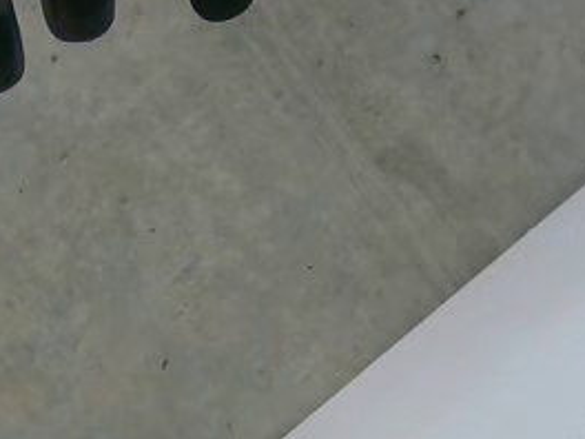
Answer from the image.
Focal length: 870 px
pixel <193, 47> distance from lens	648mm.
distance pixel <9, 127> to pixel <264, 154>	183mm.
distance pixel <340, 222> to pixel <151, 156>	149mm.
